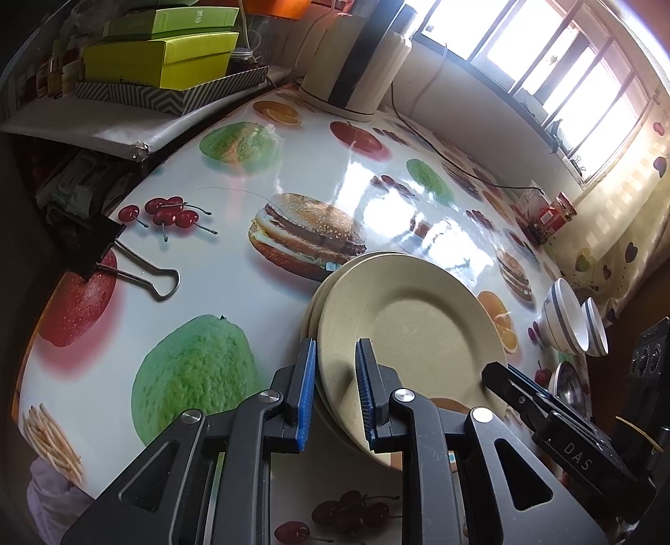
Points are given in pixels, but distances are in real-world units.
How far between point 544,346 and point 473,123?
1.823ft

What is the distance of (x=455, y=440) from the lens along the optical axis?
63 millimetres

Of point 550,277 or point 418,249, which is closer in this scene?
point 418,249

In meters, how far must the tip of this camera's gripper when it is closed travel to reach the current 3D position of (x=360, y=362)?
0.029

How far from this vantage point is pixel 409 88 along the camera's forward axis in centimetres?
47.7

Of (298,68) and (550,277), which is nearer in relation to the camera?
(550,277)

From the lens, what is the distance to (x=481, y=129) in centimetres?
50.5

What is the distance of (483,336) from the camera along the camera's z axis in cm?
16.9

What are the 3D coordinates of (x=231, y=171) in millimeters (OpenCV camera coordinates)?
(-92, -99, 205)

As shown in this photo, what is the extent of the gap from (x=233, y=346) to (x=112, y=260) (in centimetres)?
10.7

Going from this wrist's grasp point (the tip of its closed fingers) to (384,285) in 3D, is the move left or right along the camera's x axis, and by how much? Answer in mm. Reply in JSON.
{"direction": "right", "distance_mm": 33}

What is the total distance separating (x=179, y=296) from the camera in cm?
13.8

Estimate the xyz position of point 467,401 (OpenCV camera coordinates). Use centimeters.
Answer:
(9.0, 8.0, 14.0)

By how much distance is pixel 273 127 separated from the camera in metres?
0.267

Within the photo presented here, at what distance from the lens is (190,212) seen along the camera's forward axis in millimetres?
169

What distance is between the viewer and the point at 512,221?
0.439 meters

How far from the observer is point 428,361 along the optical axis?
0.496ft

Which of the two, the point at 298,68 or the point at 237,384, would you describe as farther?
the point at 298,68

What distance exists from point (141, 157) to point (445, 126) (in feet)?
2.151

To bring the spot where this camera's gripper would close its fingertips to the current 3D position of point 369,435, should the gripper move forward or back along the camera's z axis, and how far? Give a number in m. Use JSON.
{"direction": "back", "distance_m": 0.061}

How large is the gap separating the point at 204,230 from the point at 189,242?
0.015 m

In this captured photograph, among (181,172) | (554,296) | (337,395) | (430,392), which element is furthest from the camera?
(554,296)

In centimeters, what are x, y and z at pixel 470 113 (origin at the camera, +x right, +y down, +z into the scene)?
(34.9, -42.6, 48.2)

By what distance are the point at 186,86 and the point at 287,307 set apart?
13.56 inches

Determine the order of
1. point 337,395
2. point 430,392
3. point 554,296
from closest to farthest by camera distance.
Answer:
point 337,395
point 430,392
point 554,296

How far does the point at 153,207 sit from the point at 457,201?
15.26 inches

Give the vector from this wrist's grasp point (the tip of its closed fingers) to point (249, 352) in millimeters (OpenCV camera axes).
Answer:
(-48, 6, 8)
